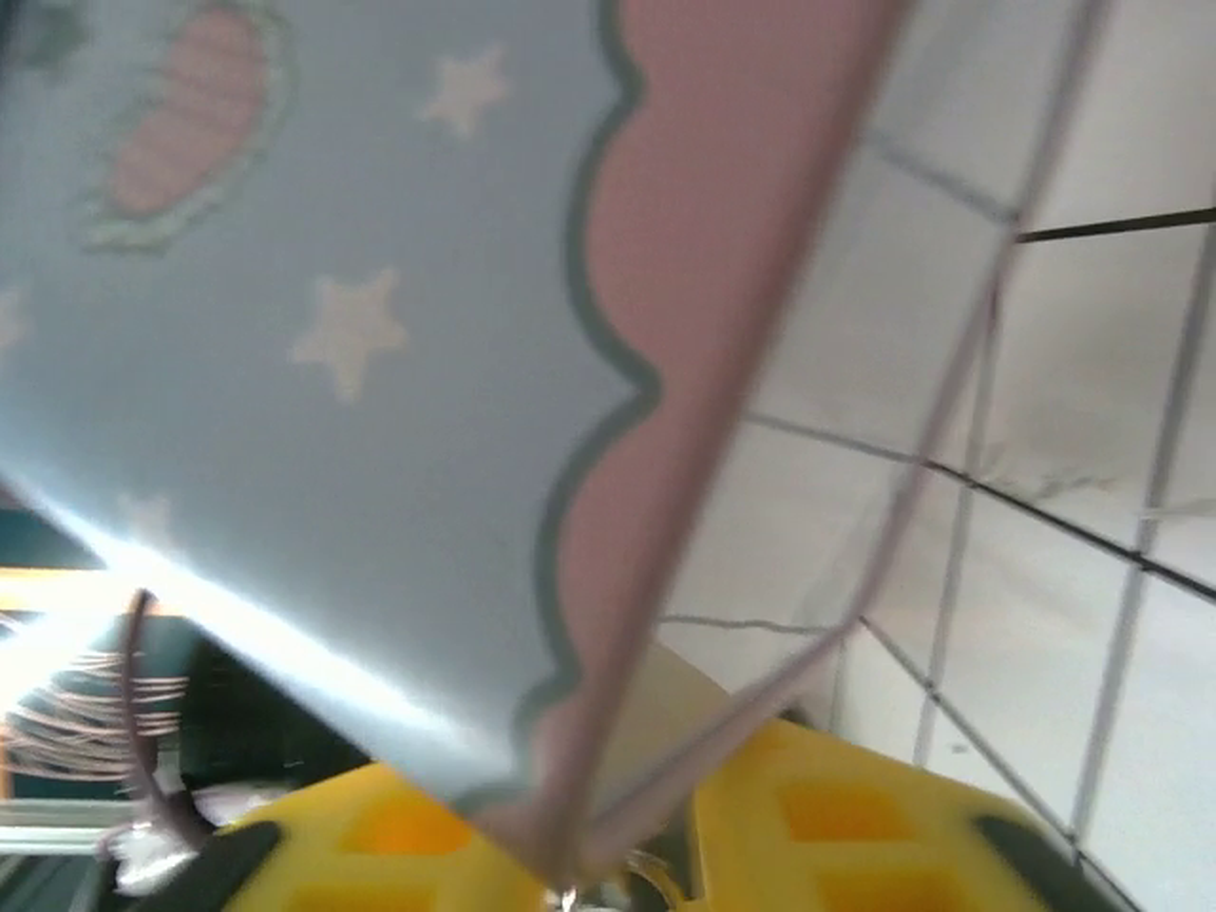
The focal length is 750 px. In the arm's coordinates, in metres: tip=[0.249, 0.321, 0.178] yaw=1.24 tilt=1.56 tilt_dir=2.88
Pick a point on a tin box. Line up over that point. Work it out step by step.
Tin box: pixel (344, 342)
Where the gripper would land: right of the picture
Offset right in the picture ≈ 0.049 m (as if seen from straight overhead; perspective puts the point's pixel left of the landing spot)
Offset up in the picture ≈ 0.003 m
Picture right, in the arm's axes = (cos(yaw), sin(yaw)) = (cos(1.24), sin(1.24)) = (0.325, 0.946)
Picture up, in the arm's axes = (-sin(yaw), cos(yaw)) = (-0.946, 0.325)
Move = offset right · picture right + offset up · picture up = 0.049 · (0.325, 0.946) + 0.003 · (-0.946, 0.325) = (0.013, 0.047) m
New position = tip + move = (0.249, 0.321) + (0.013, 0.047) = (0.262, 0.368) m
Distance to move = √(0.013² + 0.047²) = 0.049 m
Already lined up (within 0.02 m)? 0.049 ≥ 0.02, so no
